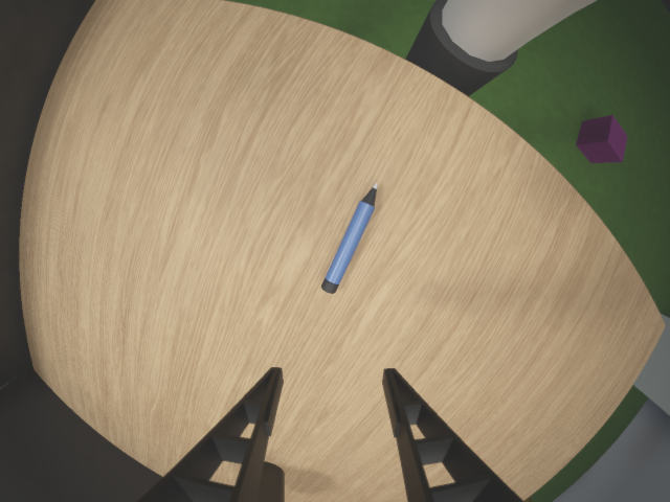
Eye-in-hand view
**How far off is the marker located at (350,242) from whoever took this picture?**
Its depth is about 8.2 inches.

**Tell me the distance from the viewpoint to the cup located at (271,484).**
Its depth is about 9.8 inches.

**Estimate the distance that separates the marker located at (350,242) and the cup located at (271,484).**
Estimated: 12.5 inches.

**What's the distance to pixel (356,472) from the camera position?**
11.3 inches from the camera.

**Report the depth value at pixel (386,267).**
Roughly 8.9 inches from the viewpoint.

